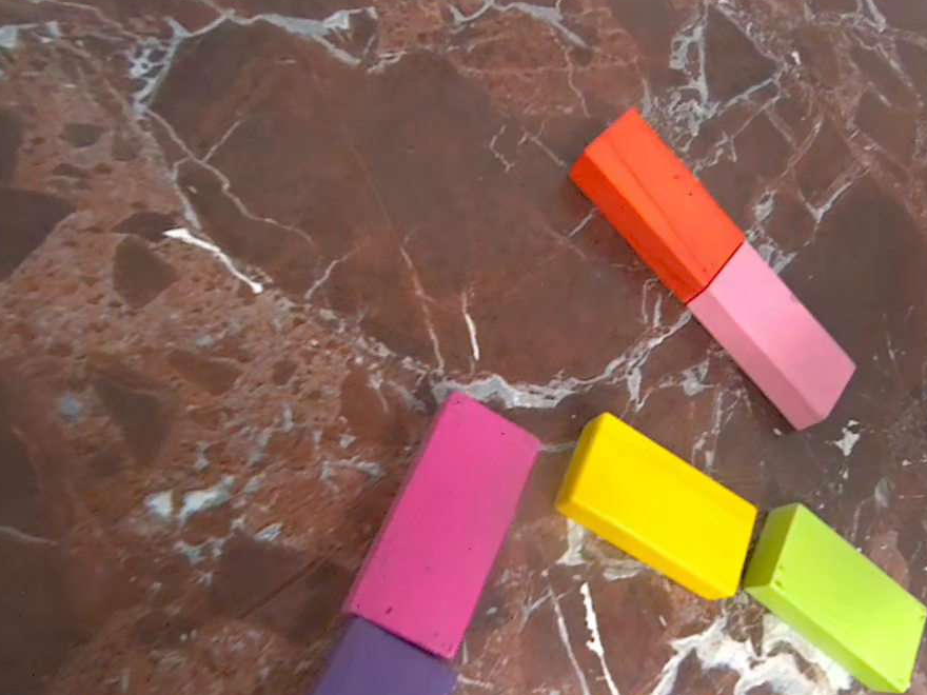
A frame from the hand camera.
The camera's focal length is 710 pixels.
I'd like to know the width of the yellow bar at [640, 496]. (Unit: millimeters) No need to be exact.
32 mm.
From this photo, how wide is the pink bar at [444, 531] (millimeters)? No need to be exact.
29 mm.
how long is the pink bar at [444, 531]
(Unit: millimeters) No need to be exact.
60 mm.
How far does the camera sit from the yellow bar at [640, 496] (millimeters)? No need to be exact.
209 mm.
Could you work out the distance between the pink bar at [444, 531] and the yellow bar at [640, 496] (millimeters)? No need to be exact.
60 mm.
